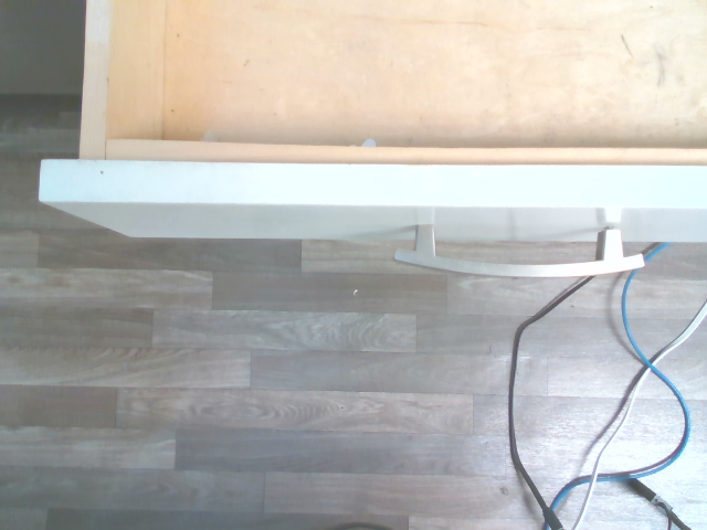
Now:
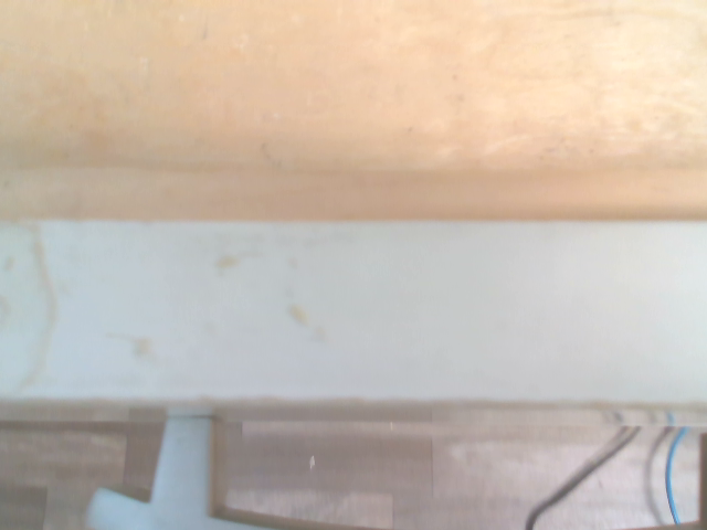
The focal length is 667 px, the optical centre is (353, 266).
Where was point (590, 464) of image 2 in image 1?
[566, 292]
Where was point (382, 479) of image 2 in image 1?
[408, 304]
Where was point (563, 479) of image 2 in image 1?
[545, 303]
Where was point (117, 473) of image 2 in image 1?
[207, 298]
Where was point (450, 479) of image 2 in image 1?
[459, 303]
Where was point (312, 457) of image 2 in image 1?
[355, 288]
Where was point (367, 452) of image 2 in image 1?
[397, 284]
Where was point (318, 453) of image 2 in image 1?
[360, 285]
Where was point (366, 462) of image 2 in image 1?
[396, 291]
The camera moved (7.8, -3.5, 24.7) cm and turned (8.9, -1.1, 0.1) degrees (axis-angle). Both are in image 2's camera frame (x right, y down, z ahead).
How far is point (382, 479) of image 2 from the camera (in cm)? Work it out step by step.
Same point in image 1: (408, 304)
Lens distortion: small
Without the rotation = (408, 304) rotated by (-8.9, 1.1, -0.1) degrees = (422, 410)
Parallax in y = 410 - 479 = -69 px
Pixels from centre = 410 - 266 = 144 px
Depth = (focal length * move down - pixels from centre * move ahead) / parallax = (667 * (-3.5) - 144 * 24.7) / (-69) = (-2334.5 - 3556.8) / (-69) = -5891.3 / (-69) = 85.4 cm
